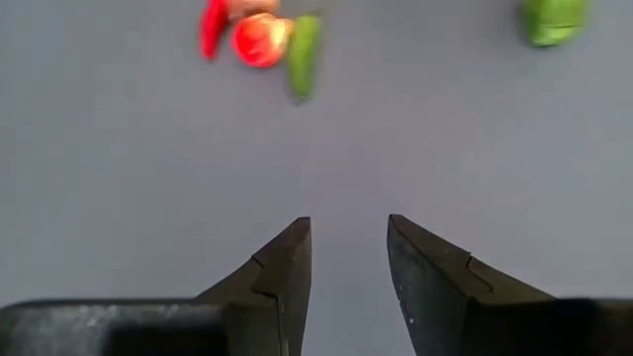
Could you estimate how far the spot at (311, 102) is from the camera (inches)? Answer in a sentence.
The spot at (311, 102) appears at a camera distance of 7.2in.

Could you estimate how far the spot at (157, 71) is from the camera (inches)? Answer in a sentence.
The spot at (157, 71) appears at a camera distance of 7.8in.

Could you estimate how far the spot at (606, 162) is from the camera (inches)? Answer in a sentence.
The spot at (606, 162) appears at a camera distance of 6.3in.

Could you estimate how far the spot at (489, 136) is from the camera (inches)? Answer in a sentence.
The spot at (489, 136) appears at a camera distance of 6.7in.

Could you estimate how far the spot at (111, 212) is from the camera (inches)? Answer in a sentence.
The spot at (111, 212) appears at a camera distance of 6.8in.

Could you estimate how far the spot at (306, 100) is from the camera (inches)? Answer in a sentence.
The spot at (306, 100) appears at a camera distance of 7.2in.

